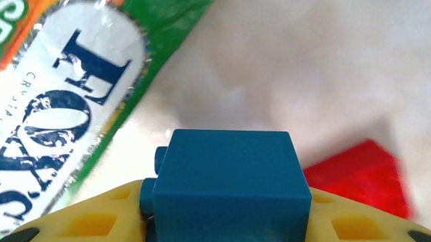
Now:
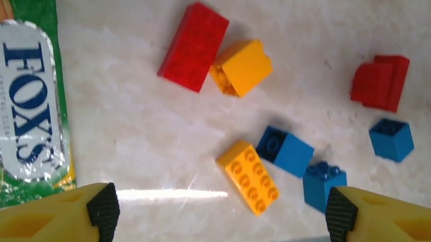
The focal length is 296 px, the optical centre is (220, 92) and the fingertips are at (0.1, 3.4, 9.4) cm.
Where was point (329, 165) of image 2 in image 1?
out of view
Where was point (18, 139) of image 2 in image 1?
out of view
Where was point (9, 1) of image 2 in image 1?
out of view
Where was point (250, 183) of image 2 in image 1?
out of view
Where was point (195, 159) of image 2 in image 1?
out of view
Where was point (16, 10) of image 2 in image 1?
out of view
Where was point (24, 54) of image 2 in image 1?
[93, 64]
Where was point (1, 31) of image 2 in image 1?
[89, 10]
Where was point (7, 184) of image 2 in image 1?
out of view
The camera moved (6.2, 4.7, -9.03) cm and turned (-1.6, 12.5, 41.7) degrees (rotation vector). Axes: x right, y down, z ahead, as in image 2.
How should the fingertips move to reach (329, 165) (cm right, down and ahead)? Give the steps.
Match in image 1: out of view, so can't triangulate
Depth ≈ 32.4 cm
Right of the camera ≈ 12.1 cm
Down from the camera ≈ 8.1 cm
From the fingertips = (right, down, depth) - fingertips = (12.1, 8.1, 32.4) - (0.1, 3.4, 9.4) = (12.0, 4.7, 23.0) cm
Between the fingers? no
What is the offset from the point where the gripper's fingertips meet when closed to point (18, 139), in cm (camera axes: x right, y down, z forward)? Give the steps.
Match in image 1: out of view, so can't triangulate
Depth ≈ 17.3 cm
Right of the camera ≈ -12.0 cm
Down from the camera ≈ 2.8 cm
From the fingertips = (right, down, depth) - fingertips = (-12.0, 2.8, 17.3) - (0.1, 3.4, 9.4) = (-12.1, -0.6, 7.9) cm
Between the fingers? no
